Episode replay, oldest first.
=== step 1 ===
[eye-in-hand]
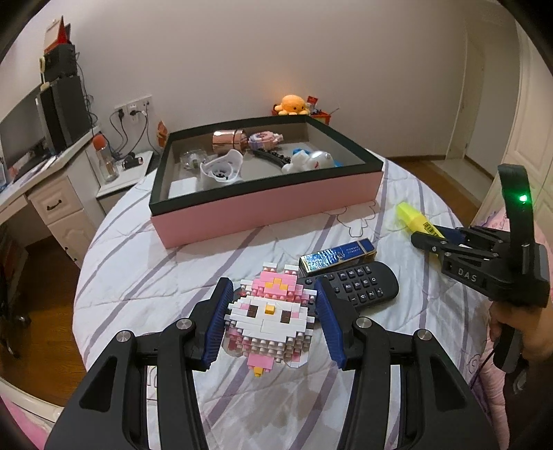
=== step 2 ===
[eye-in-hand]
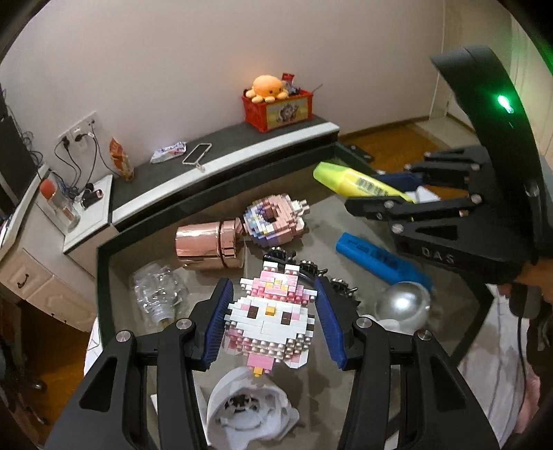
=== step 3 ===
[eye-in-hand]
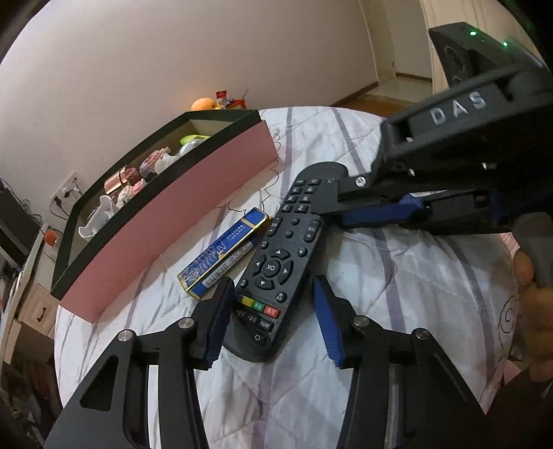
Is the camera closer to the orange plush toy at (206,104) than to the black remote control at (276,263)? no
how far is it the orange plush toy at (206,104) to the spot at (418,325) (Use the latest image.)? Somewhere around 49.3 in.
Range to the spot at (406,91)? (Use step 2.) Approximately 61.3 in.
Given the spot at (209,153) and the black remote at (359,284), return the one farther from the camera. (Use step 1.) The spot at (209,153) is further.
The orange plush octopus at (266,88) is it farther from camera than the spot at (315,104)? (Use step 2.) no
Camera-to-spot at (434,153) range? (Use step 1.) Estimated at 84.2 in.
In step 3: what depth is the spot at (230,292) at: Its depth is about 4.2 in.
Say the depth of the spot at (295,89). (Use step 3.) Around 61.5 in.
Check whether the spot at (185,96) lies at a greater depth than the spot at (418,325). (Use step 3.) yes
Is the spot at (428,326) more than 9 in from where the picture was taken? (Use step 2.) no
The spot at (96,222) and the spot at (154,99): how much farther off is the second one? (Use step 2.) The spot at (154,99) sits 4.3 in further back.
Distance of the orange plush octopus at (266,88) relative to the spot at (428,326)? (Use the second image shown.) The distance is about 40.5 in.
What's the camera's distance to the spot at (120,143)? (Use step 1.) Roughly 39.3 in.
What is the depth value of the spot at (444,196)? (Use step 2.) The camera is 47.5 in from the spot at (444,196).
